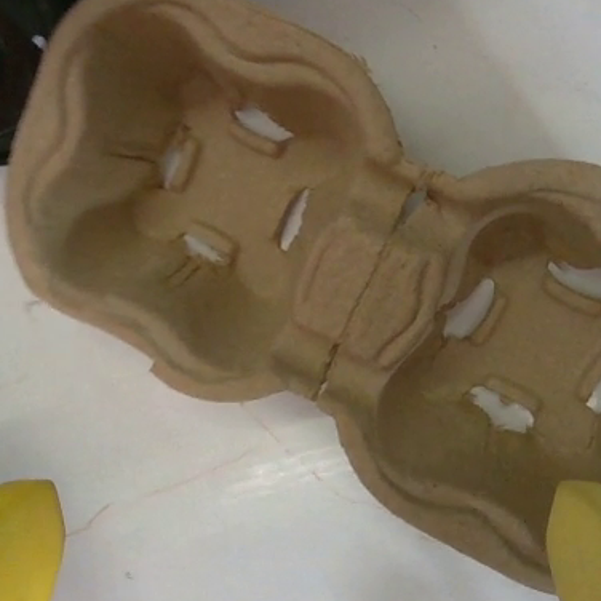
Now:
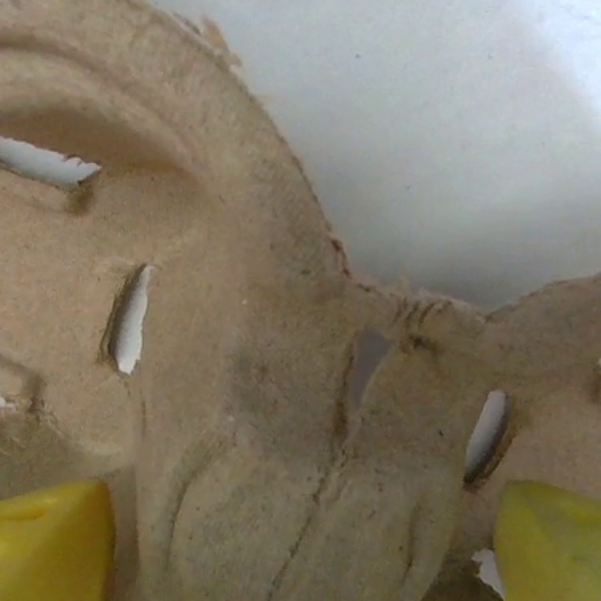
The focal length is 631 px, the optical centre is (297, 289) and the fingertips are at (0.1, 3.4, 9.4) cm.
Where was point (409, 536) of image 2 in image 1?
[419, 286]
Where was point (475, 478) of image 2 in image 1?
[472, 336]
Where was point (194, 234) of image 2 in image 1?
[333, 171]
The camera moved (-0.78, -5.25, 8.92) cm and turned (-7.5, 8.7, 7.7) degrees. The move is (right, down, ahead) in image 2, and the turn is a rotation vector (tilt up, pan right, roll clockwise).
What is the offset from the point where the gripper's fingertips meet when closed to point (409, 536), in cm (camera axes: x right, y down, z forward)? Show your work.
Match in image 1: (419, 286)
Lens distortion: small
Corrected for the turn = (419, 286) rotated by (7.5, -8.7, -7.7) degrees = (316, 194)
Disparity in y = 194 - 536 = -342 px
Pixels from centre = 194 - 289 = -95 px
Depth = (focal length · move down - pixels from centre · move ahead) / disparity = (631 · (-5.25) - (-95) · 8.92) / (-342) = (-3312.75 - (-847.4)) / (-342) = -2465.35 / (-342) = 7.2 cm
Right of the camera = (x - centre x) · depth / focal length = (409 - 297) · 7.2 / 631 = 1.3 cm
Down from the camera = (y - centre y) · depth / focal length = (536 - 289) · 7.2 / 631 = 2.8 cm
Offset = (right, down, depth) - fingertips = (1.3, 2.8, 7.2) - (0.1, 3.4, 9.4) = (1.2, -0.6, -2.2) cm
Would closing now pinch that exact spot? maybe
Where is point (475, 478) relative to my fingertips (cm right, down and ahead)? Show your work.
Match in image 1: (472, 336)
Lens distortion: small
Corrected for the turn = (472, 336) rotated by (7.5, -8.7, -7.7) degrees = (372, 236)
Disparity in y = 236 - 478 = -242 px
Pixels from centre = 236 - 289 = -53 px
Depth = (focal length · move down - pixels from centre · move ahead) / disparity = (631 · (-5.25) - (-53) · 8.92) / (-242) = (-3312.75 - (-472.76)) / (-242) = -2839.99 / (-242) = 11.7 cm
Right of the camera = (x - centre x) · depth / focal length = (475 - 297) · 11.7 / 631 = 3.3 cm
Down from the camera = (y - centre y) · depth / focal length = (478 - 289) · 11.7 / 631 = 3.5 cm
Offset = (right, down, depth) - fingertips = (3.3, 3.5, 11.7) - (0.1, 3.4, 9.4) = (3.2, 0.1, 2.3) cm
Would closing now pinch that exact spot? no
